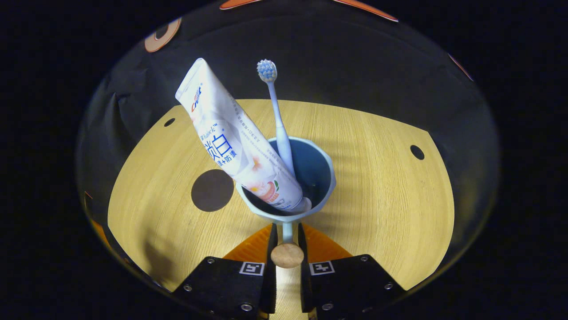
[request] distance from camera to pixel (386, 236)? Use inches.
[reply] Close to 5.6 in.
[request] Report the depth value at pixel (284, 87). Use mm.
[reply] I'd say 335 mm.
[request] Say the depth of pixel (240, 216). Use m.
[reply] 0.183 m or so.
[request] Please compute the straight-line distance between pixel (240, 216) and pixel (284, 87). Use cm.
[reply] They're about 35.7 cm apart.
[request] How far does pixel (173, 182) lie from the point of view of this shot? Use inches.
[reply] Estimated at 8.6 in.
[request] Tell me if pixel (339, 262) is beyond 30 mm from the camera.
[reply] yep
